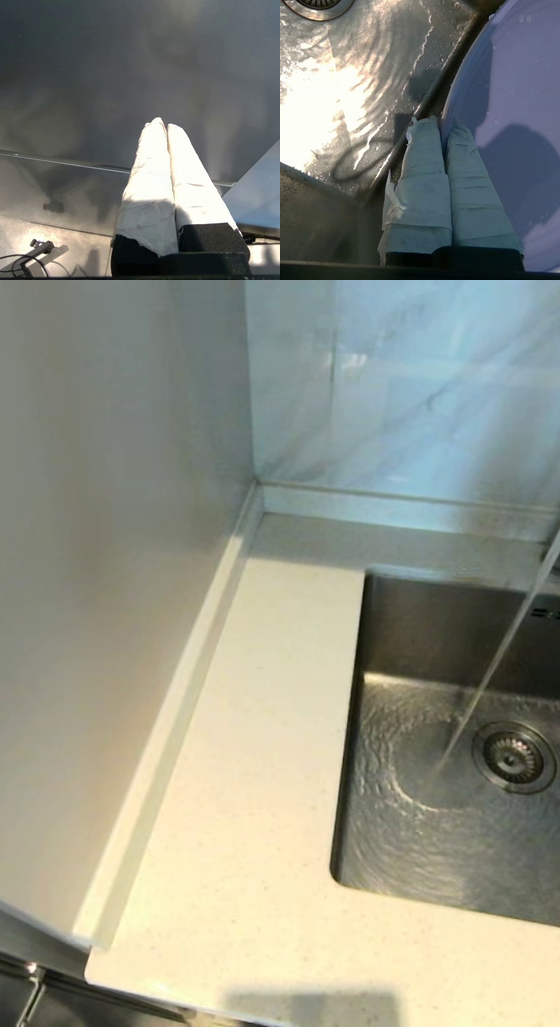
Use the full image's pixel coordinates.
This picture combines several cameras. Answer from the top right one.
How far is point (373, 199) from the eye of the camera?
42.0 centimetres

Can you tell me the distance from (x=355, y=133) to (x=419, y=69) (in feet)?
0.503

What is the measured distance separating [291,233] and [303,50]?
0.882ft

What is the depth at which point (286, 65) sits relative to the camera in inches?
14.94

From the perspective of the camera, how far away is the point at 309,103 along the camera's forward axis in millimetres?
391

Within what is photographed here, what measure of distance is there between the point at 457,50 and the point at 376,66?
144 millimetres

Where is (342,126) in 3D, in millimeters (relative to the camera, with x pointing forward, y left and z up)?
(407, 125, 21)

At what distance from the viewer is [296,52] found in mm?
381

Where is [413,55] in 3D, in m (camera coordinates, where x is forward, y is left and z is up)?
(0.427, 0.011, 0.143)

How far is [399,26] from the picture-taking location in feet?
1.362

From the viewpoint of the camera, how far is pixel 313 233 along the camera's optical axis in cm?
29.2

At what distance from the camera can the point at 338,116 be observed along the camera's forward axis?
1.325 ft

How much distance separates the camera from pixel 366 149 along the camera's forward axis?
16.52 inches

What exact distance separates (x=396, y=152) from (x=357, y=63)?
0.523ft
